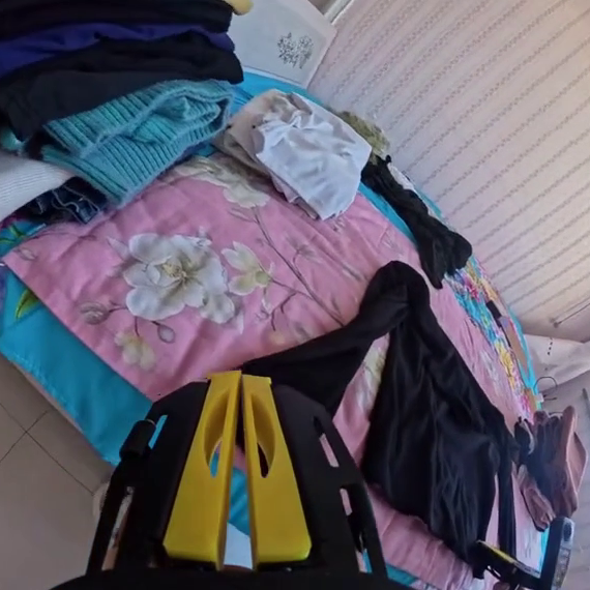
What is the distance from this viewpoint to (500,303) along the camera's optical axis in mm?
1639

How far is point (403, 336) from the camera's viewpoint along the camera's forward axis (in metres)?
0.50

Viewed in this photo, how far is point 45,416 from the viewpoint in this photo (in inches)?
19.51

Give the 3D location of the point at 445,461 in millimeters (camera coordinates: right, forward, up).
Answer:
(259, 394, -249)

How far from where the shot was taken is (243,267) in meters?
0.34

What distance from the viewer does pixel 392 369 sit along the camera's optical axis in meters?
0.41

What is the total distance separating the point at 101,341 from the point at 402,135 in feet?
6.66

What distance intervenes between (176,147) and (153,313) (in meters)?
0.21

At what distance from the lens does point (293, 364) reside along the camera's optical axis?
29.5 cm

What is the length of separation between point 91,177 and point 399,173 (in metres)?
1.43

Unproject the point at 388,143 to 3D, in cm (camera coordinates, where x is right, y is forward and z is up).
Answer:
(45.4, 130.8, 73.2)

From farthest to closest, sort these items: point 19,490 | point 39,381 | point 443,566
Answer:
1. point 19,490
2. point 443,566
3. point 39,381

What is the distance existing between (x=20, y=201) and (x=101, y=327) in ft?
0.48

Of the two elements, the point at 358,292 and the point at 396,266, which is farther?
the point at 396,266

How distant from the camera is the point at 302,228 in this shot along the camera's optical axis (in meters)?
0.50

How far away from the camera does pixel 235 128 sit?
1.500ft

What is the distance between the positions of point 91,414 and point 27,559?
58.1 centimetres

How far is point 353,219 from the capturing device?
2.211 feet

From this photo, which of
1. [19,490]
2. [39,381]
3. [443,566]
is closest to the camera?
[39,381]

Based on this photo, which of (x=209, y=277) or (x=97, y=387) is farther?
(x=209, y=277)

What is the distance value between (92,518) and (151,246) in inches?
25.58

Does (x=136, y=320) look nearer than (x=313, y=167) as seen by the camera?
Yes

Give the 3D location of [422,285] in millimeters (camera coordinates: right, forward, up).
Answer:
(252, 562, 28)
